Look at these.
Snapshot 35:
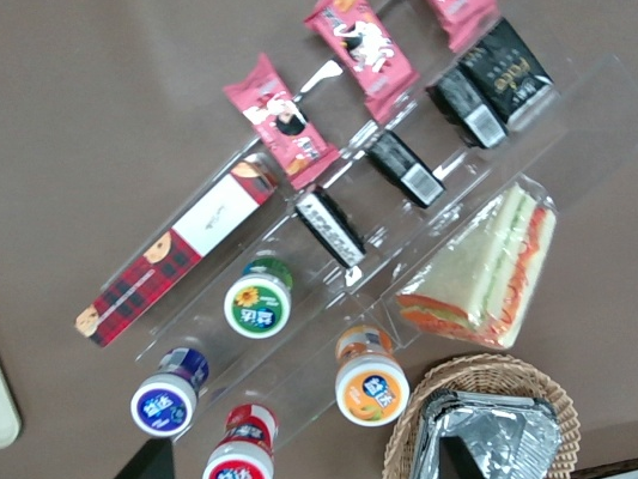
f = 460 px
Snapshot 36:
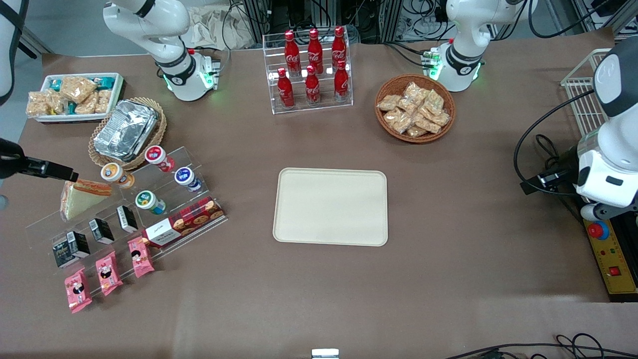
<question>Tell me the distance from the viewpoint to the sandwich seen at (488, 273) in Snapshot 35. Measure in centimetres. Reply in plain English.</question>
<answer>The camera is separated from the sandwich seen at (488, 273) in Snapshot 35 by 32.4 centimetres.</answer>
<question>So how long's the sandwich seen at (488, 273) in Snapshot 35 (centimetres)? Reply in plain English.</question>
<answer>At its longest, the sandwich seen at (488, 273) in Snapshot 35 measures roughly 14.0 centimetres.</answer>
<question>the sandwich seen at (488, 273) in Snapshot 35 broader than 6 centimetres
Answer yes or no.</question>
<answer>Yes.</answer>
